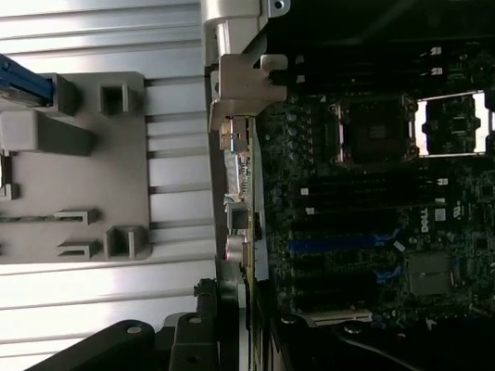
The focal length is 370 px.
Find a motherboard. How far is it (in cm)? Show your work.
Position in the image: (384, 146)
Endpoints: (383, 47), (388, 325)
Size in pixels = sqrt((388 - 383)^2 + (325 - 47)^2) = 278 px
Real size ≈ 30.3 cm
Depth = focal length * real size / size in pixels = 370 * 30.3 / 278 = 40.3 cm
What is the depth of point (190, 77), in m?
0.40
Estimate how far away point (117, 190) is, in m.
0.40
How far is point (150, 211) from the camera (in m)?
0.41
